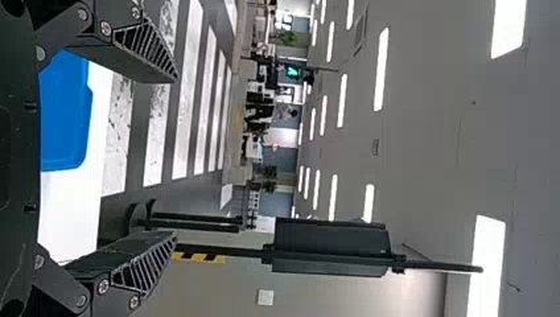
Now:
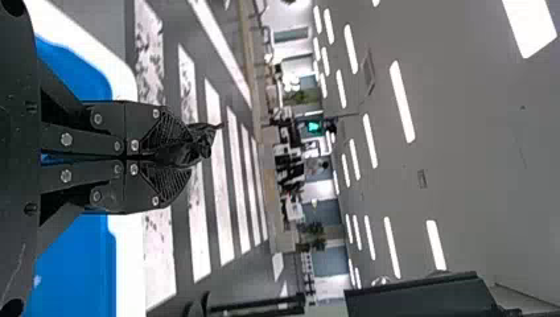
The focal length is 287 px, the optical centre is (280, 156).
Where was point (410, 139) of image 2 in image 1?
[377, 108]
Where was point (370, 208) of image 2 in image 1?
[324, 163]
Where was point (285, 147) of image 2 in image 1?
[260, 85]
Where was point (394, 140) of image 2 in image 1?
[362, 107]
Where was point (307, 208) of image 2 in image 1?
[266, 150]
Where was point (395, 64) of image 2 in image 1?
[386, 31]
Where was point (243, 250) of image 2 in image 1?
[196, 172]
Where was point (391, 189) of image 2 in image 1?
[347, 150]
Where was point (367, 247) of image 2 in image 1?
[312, 198]
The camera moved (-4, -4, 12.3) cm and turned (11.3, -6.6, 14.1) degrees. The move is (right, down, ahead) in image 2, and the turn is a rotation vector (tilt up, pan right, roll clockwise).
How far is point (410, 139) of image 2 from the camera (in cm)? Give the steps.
Match in image 1: (377, 108)
Lens distortion: small
Without the rotation = (377, 108) rotated by (-11.3, 6.6, -14.1) degrees = (404, 137)
Disparity in x = 404 − 410 = -6 px, too small to triangulate
Depth ≈ 421.6 cm
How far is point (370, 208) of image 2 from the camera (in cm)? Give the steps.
Match in image 1: (324, 163)
Lens distortion: small
Without the rotation = (324, 163) rotated by (-11.3, 6.6, -14.1) degrees = (367, 205)
Disparity in x = 367 − 370 = -3 px, too small to triangulate
Depth ≈ 743.5 cm
